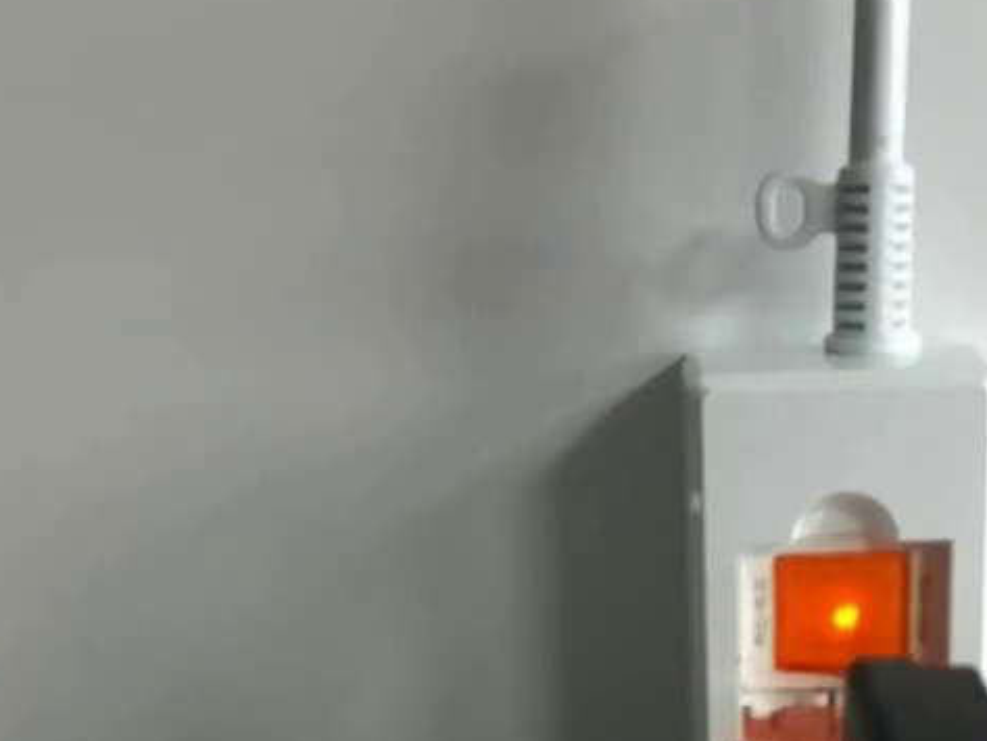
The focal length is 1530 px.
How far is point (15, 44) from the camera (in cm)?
25.9
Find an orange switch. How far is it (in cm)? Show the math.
Pixel: (837, 600)
Edges: (775, 611), (908, 611)
Size in the image = 908 - 775 = 133 px
True size ~ 2.1 cm
Depth = focal length * true size / size in the image = 1530 * 2.1 / 133 = 24.2 cm
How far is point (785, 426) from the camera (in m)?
0.228
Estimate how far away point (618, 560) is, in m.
0.279
